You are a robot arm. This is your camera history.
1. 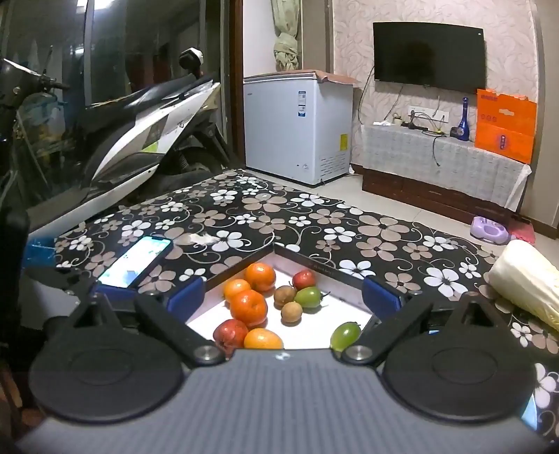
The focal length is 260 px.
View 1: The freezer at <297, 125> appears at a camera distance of 1.87 metres.
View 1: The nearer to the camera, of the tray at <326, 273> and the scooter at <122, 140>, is the tray.
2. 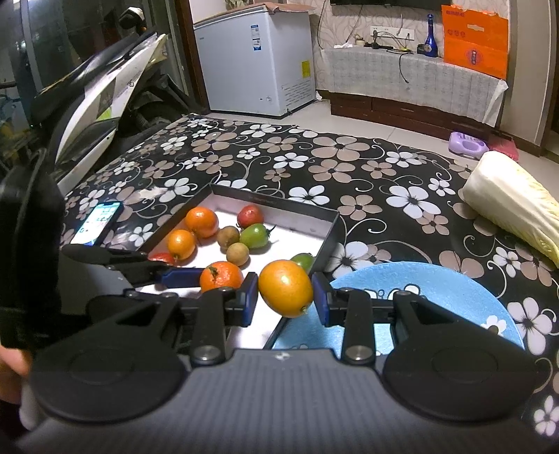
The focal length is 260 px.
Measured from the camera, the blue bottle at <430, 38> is 1.21 metres away.
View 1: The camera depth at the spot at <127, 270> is 0.35 metres.
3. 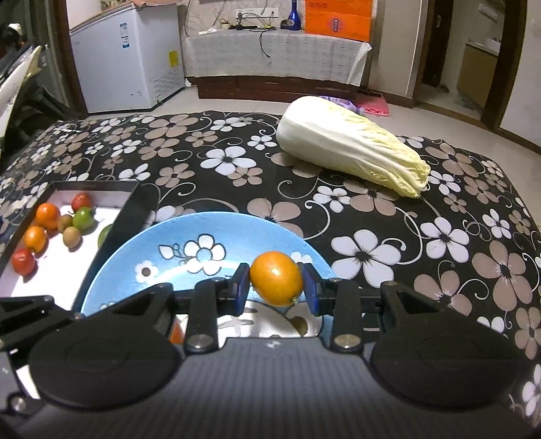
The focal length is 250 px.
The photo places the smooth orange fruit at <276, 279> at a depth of 0.13 metres.
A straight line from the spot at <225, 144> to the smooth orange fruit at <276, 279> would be 0.29 metres long.
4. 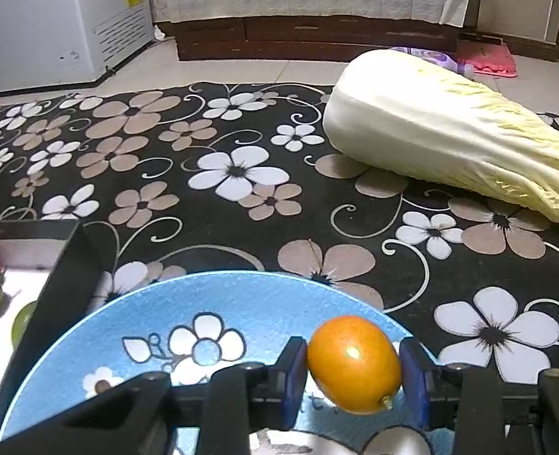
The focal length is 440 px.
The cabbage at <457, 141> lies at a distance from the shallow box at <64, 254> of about 0.25 metres.
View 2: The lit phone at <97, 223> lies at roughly 0.35 metres from the camera.
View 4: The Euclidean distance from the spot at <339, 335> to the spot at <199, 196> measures 0.21 metres.
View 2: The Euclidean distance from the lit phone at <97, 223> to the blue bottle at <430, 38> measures 1.95 metres.
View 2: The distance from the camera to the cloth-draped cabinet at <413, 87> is 1.32 metres.
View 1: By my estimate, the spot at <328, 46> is 2.01 metres from the camera.
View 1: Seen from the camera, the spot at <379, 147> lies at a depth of 1.70 metres.
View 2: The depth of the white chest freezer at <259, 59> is 1.59 metres.
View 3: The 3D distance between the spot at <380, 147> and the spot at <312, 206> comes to 0.11 metres.
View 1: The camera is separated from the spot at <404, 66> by 1.64 metres.
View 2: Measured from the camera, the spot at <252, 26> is 1.42 metres away.
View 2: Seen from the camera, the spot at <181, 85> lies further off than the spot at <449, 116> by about 0.80 metres.
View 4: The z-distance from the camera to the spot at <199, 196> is 0.32 metres.
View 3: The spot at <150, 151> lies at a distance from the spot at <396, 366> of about 0.42 metres.
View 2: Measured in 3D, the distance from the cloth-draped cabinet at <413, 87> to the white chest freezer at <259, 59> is 1.05 metres.
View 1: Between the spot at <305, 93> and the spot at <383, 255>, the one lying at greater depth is the spot at <305, 93>.
